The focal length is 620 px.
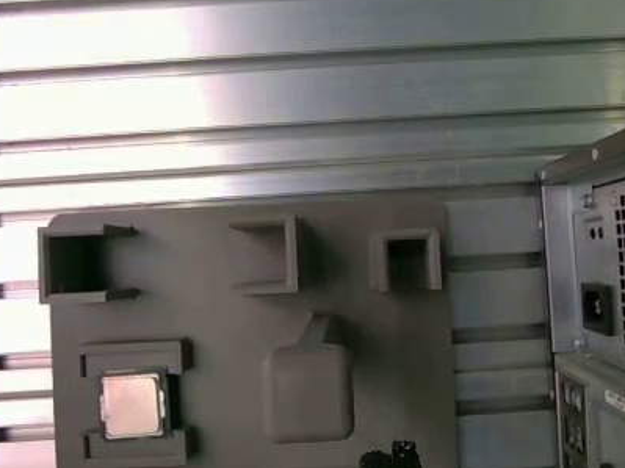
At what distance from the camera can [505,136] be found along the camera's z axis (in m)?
0.342

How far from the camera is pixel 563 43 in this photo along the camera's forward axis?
0.342m

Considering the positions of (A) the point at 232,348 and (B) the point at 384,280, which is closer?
(B) the point at 384,280

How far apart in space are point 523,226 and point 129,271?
0.723 ft

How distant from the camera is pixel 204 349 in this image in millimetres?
343

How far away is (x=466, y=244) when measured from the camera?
0.341 meters

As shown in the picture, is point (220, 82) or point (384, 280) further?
point (220, 82)

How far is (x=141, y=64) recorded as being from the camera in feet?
1.173

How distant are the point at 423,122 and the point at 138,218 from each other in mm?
167

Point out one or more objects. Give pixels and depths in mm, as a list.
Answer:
- cpu (133, 406): 331 mm

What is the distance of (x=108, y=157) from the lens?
35.7cm

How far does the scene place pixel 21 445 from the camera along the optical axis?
35.4 centimetres

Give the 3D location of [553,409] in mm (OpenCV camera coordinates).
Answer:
(134, 97, 335)

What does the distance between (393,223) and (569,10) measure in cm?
15.8

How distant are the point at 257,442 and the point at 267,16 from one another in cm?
23.8

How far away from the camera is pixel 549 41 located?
13.49 inches

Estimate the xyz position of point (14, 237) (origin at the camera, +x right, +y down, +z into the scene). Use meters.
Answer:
(-0.167, 0.002, 0.359)

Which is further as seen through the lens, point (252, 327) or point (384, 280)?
point (252, 327)
